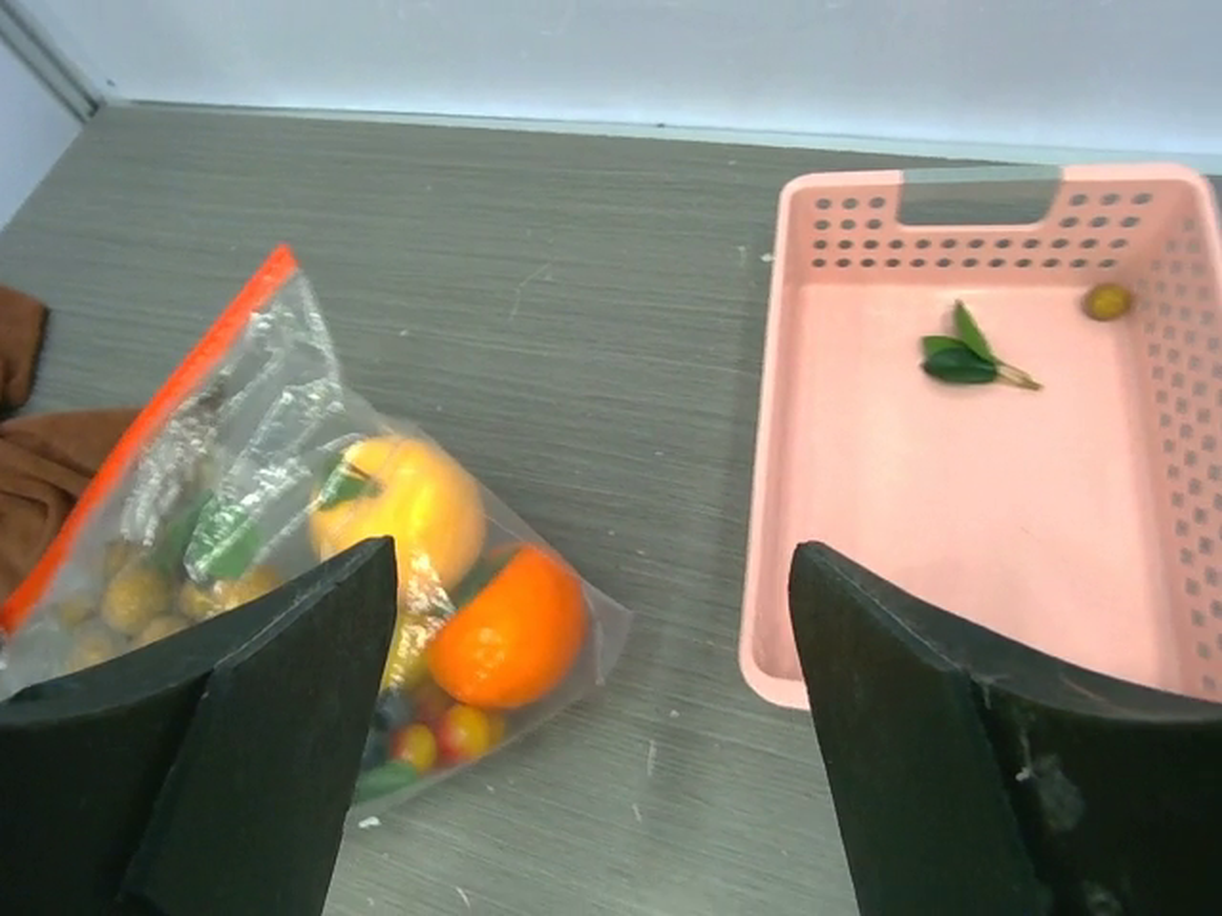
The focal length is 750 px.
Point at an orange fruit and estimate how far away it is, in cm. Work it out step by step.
Pixel: (503, 653)
Edge pixels: (469, 703), (562, 561)
Apparent size = √((562 - 469)² + (703 - 561)²) = 170 px
Physical size ≈ 7.5 cm
Depth = focal length · physical size / apparent size = 750 · 7.5 / 170 = 33.1 cm
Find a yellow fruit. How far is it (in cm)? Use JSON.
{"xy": [1110, 300], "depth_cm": 42.8}
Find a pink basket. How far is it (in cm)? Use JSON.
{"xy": [1054, 514], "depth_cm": 39.4}
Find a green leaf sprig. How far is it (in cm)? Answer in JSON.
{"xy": [961, 361], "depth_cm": 43.5}
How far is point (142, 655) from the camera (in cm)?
8.9
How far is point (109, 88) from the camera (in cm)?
77.7
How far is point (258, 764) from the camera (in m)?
0.092
